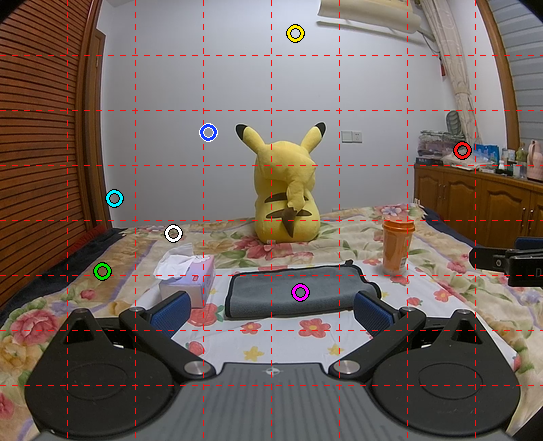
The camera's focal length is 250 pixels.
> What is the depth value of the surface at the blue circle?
1.69m
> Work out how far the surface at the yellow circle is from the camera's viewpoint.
1.50m
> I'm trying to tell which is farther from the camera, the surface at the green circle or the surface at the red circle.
the surface at the red circle
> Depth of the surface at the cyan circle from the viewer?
1.76m
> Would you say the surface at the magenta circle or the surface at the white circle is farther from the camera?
the surface at the white circle
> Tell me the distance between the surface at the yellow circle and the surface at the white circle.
1.74m
